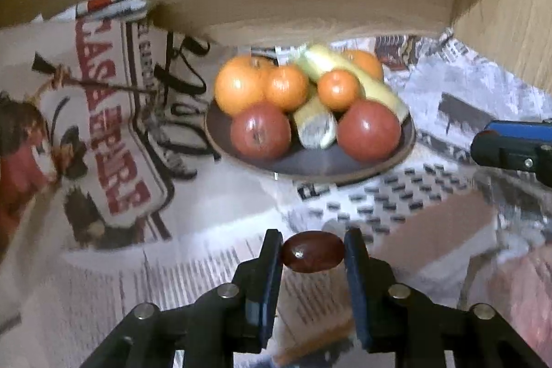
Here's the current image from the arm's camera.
### how wide the red fruit located at <262, 129> is? Tell me briefly.
Around 4.5 centimetres across.

### Determine the distance from the red fruit located at <262, 129> to the biggest orange located at <241, 80>. Tell me briefly.
Straight line: 6.0 centimetres.

